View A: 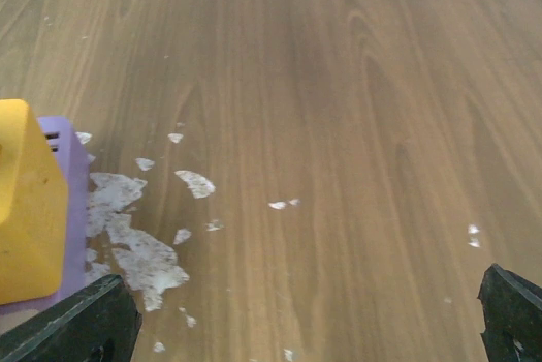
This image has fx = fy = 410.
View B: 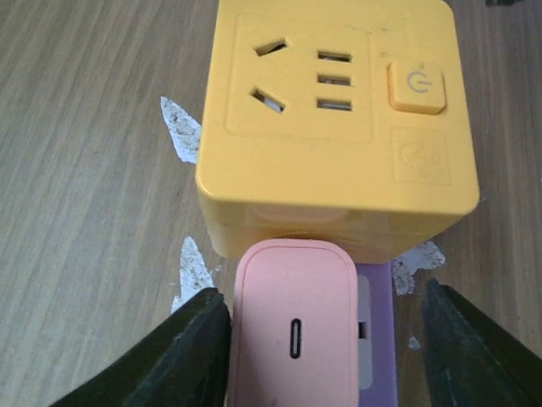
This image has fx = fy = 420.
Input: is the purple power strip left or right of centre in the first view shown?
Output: left
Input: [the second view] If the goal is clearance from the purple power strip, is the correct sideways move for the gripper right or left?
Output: left
